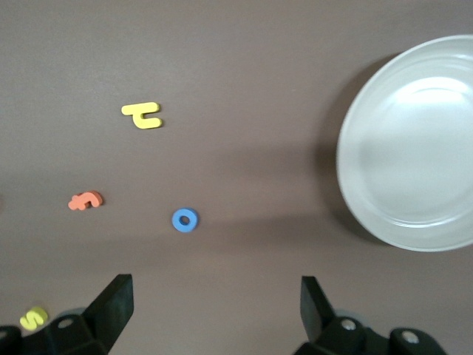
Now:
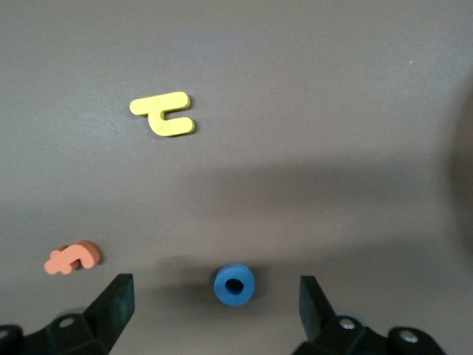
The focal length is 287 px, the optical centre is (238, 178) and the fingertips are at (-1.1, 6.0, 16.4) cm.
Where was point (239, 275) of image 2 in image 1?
[187, 213]
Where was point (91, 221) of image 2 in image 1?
[97, 178]
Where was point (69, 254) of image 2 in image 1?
[84, 198]
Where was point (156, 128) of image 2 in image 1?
[138, 123]
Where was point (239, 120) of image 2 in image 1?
[190, 119]
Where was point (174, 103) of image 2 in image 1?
[149, 109]
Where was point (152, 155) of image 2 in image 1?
[135, 140]
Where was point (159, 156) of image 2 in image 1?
[139, 140]
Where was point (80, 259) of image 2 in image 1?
[91, 201]
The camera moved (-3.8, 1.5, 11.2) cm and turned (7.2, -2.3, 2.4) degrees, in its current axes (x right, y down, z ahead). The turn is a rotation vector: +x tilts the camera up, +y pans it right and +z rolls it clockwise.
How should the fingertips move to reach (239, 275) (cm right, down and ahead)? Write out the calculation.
Same point in image 1: (187, 213)
Lens distortion: small
Without the rotation = (187, 213) rotated by (-7.2, 2.3, -2.4) degrees = (200, 252)
Parallax in x = 200 − 239 = -39 px
Pixels from centre = 200 − 238 = -38 px
Depth = (focal length × move right − pixels from centre × move ahead) / parallax = (287 × (-3.8) − (-38) × 11.2) / (-39) = (-1090.6 − (-425.6)) / (-39) = -665 / (-39) = 17.1 cm
Right of the camera = (x − centre x) × depth / focal length = (239 − 238) × 17.1 / 287 = 0.1 cm
Down from the camera = (y − centre y) × depth / focal length = (275 − 178) × 17.1 / 287 = 5.8 cm
From the fingertips = (right, down, depth) − fingertips = (0.1, 5.8, 17.1) − (-1.1, 6.0, 16.4) = (1.2, -0.2, 0.7) cm
If I closed now, would that point be between the fingertips? maybe
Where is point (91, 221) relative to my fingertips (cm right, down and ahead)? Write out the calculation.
Same point in image 1: (97, 178)
Lens distortion: small, but the point shifts too little to triangulate reliably
Estimated depth ≈ 17.9 cm
Right of the camera = (x − centre x) × depth / focal length = (91 − 238) × 17.9 / 287 = -9.2 cm
Down from the camera = (y − centre y) × depth / focal length = (221 − 178) × 17.9 / 287 = 2.7 cm
From the fingertips = (right, down, depth) − fingertips = (-9.2, 2.7, 17.9) − (-1.1, 6.0, 16.4) = (-8.1, -3.3, 1.5) cm
If I closed now, would that point be between the fingertips? no
